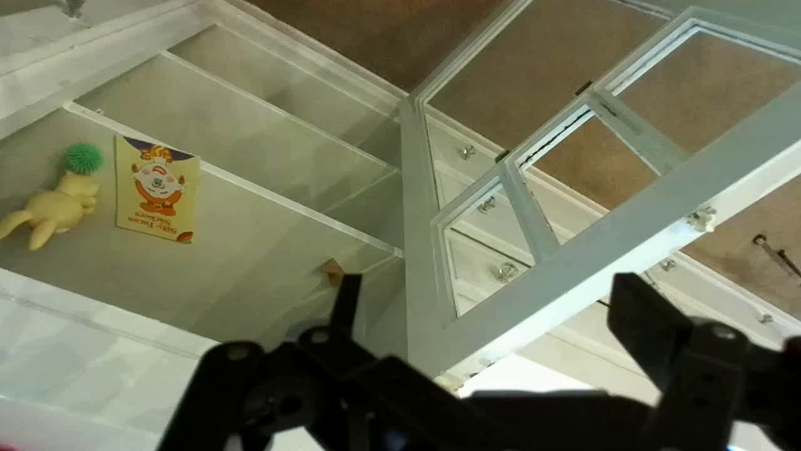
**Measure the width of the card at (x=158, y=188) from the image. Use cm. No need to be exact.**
Just about 11 centimeters.

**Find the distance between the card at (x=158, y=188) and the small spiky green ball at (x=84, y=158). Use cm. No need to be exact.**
Roughly 9 centimeters in a straight line.

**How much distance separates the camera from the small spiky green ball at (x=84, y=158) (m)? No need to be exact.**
Approximately 0.59 meters.

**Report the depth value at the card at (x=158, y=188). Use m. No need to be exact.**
Depth: 0.63 meters.

